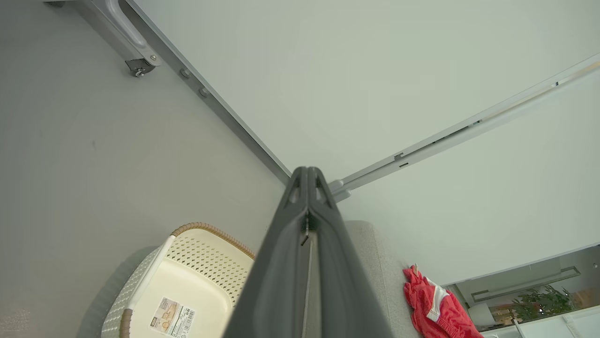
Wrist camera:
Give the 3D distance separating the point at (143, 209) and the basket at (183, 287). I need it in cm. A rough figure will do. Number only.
19
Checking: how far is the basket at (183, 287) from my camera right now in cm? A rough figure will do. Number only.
49
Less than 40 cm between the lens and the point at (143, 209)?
no
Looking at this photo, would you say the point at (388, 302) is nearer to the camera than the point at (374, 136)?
yes
